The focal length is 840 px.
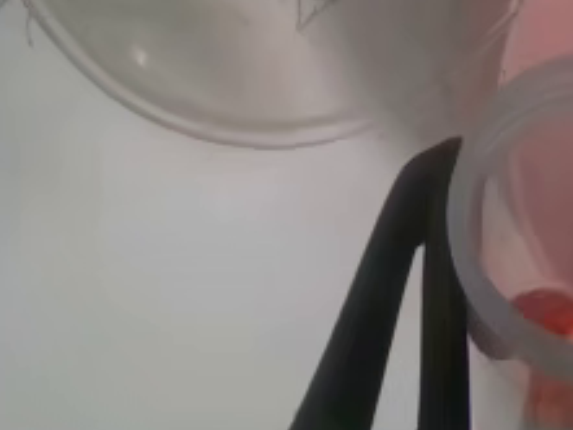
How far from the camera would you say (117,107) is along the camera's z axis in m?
0.238

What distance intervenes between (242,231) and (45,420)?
3.11 inches

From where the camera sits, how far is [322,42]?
0.247 meters

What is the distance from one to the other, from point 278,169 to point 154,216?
0.122 ft

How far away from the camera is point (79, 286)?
0.256m

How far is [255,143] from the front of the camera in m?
0.253

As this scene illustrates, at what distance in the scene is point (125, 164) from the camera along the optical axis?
0.245 meters

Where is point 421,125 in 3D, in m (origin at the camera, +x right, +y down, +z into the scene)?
(0.043, -0.028, 0.266)

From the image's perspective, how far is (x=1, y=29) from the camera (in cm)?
22.4

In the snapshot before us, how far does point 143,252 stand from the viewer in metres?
0.257

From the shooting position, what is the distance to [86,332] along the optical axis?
26.2 cm

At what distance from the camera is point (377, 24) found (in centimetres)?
25.0

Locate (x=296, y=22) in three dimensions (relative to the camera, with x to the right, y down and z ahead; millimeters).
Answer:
(4, -54, 243)

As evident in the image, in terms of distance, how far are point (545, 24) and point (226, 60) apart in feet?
0.319

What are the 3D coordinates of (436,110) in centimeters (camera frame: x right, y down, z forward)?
(4.8, -3.3, 26.6)

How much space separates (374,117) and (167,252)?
0.073m
